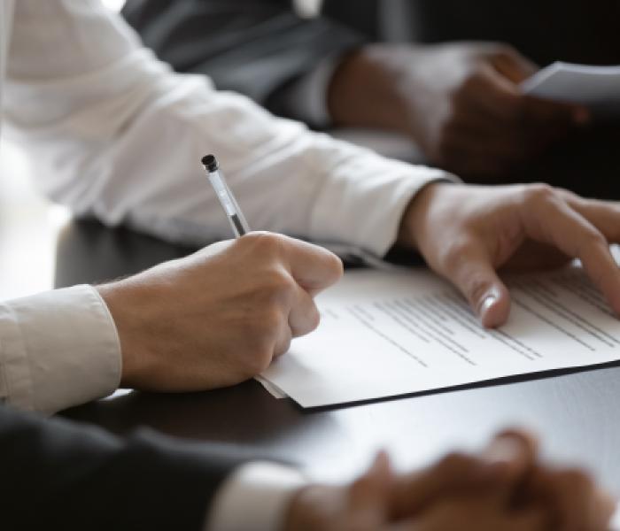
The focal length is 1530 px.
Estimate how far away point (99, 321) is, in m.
0.80
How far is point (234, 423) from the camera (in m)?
0.77
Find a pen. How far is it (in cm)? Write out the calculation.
Position in the image: (225, 196)
Edge pixels: (205, 155), (244, 234)
Span in pixels = √((244 - 205)² + (234 - 155)²) = 88 px
True span ≈ 5.0 cm
Depth = focal length · true span / span in pixels = 1530 · 5.0 / 88 = 86.9 cm
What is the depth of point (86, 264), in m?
1.02
